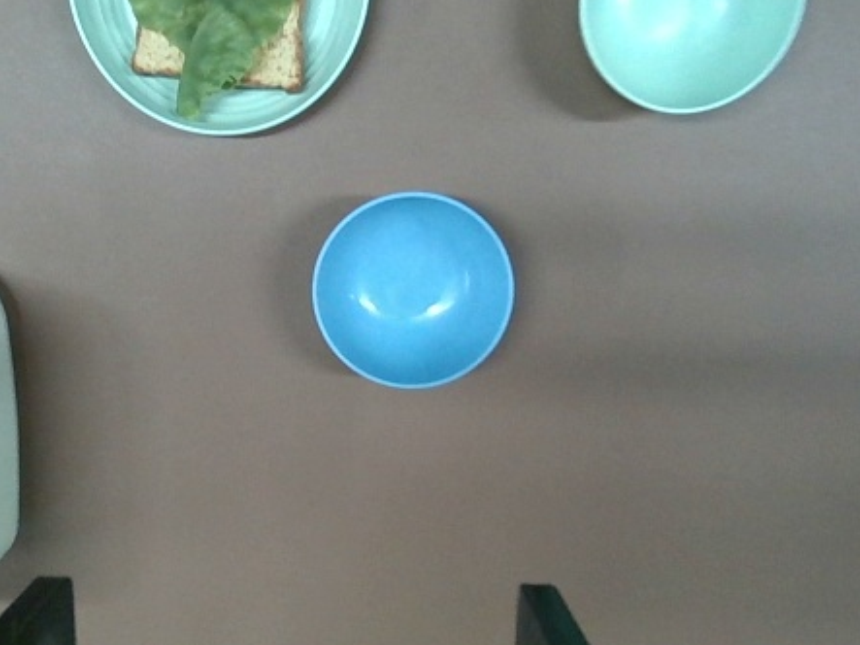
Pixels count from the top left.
The width of the blue bowl near (412, 278) is 136mm.
The estimated depth of the blue bowl near (412, 278) from the camera is 554mm.
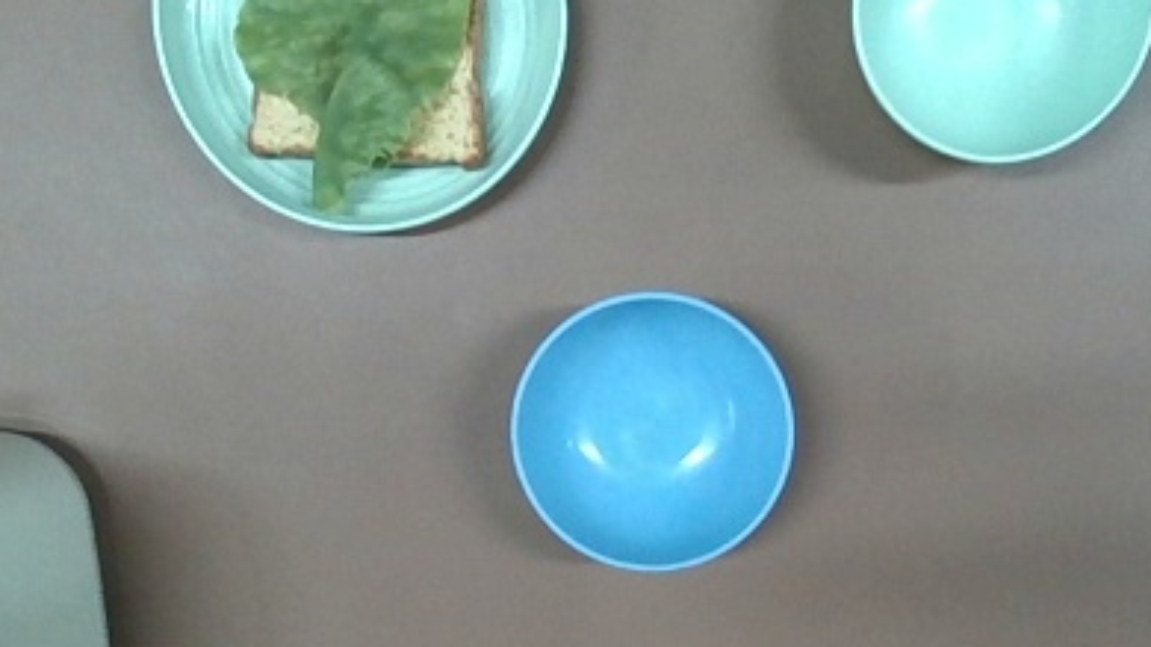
The estimated depth of the blue bowl near (650, 423) from the camera is 597mm.
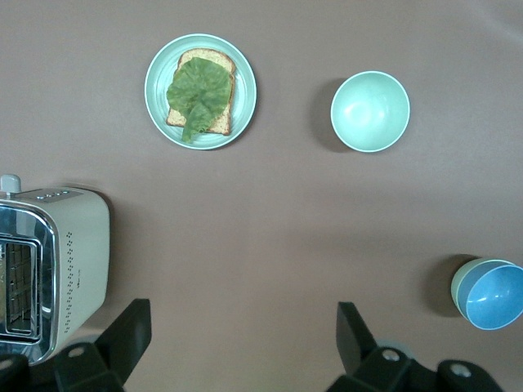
The estimated depth of the green plate near (158, 79) from the camera is 569mm.
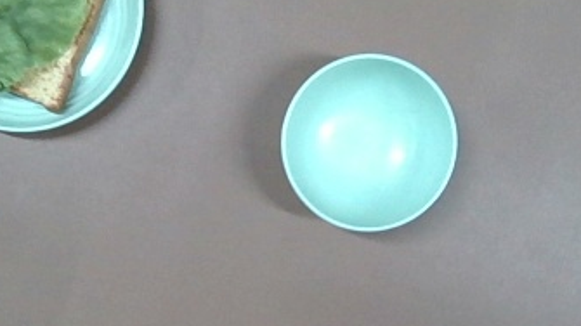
The estimated depth of the mint-green bowl near (370, 130) from the camera is 558mm.
